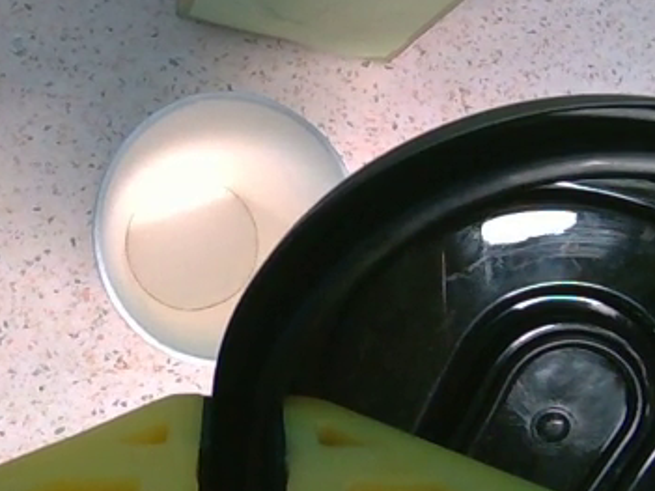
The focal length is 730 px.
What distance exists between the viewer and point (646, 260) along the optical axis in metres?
0.102

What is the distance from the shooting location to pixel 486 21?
0.388 metres

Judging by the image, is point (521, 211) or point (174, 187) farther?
point (174, 187)

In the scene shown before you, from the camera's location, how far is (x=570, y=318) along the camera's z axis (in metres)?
0.106

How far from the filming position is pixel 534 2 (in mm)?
397

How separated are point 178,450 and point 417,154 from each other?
0.129 feet

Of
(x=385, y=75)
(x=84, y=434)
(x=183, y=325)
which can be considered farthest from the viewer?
(x=385, y=75)

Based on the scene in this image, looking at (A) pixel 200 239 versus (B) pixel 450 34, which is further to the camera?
(B) pixel 450 34

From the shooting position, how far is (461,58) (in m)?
0.382

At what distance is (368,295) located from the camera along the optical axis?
9.7 centimetres

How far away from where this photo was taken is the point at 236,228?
342mm

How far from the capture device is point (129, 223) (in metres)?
0.326

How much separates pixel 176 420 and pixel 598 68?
1.254 feet

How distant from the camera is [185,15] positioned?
13.15 inches

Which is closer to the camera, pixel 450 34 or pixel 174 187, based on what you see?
pixel 174 187

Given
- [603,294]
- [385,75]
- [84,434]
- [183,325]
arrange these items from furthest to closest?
[385,75] → [183,325] → [603,294] → [84,434]

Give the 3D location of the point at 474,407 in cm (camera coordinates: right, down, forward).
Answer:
(2.0, 2.3, 10.9)

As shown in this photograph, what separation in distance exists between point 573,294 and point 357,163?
26.4 centimetres

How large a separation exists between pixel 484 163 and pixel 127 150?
0.165m

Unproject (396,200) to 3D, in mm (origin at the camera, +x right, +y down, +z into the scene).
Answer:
(7, -5, 80)

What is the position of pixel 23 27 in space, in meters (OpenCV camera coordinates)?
(-0.141, -0.101, 0.316)

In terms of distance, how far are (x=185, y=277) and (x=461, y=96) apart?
170mm
